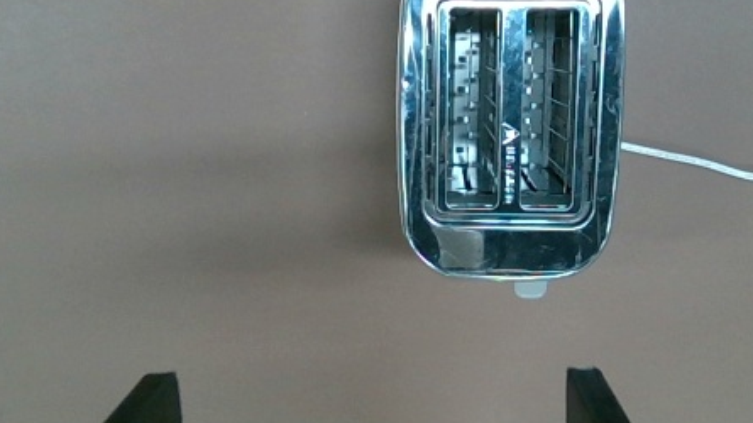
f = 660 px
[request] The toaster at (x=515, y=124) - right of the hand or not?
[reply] yes
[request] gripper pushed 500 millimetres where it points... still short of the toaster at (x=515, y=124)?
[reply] no
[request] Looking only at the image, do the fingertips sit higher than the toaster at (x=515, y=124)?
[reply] no
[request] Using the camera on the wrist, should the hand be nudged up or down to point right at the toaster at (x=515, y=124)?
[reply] up
